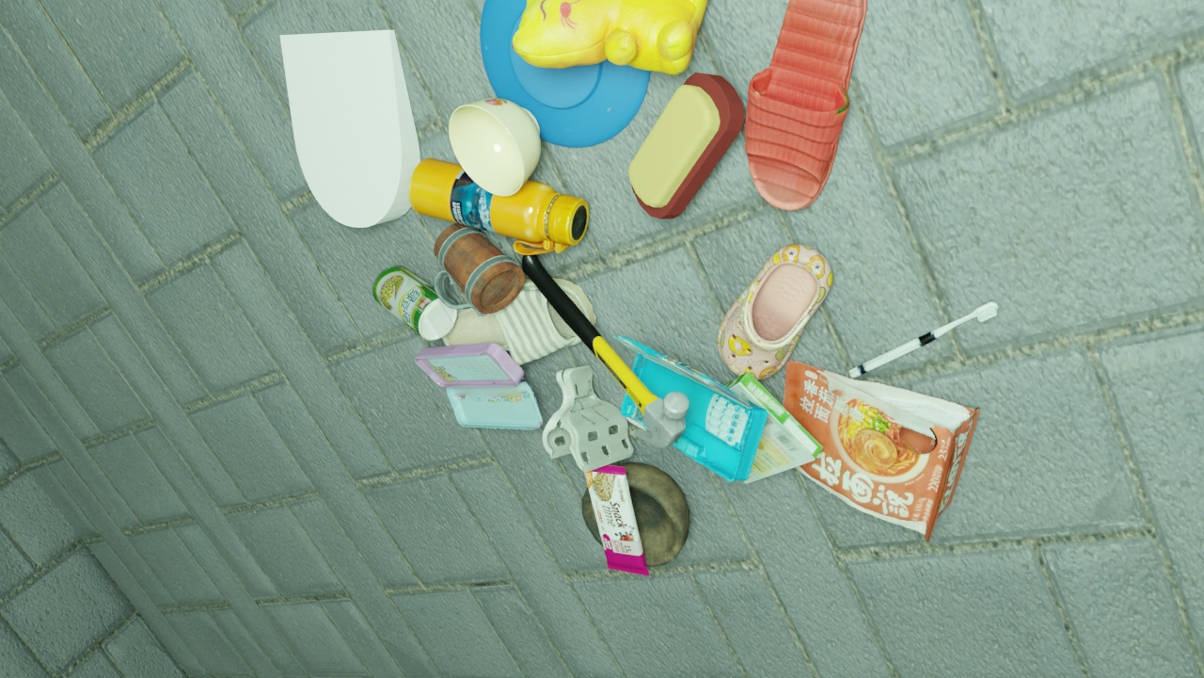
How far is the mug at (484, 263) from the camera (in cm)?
116.6
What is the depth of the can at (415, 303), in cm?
125.0
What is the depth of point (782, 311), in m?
0.97
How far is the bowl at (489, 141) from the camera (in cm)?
104.0
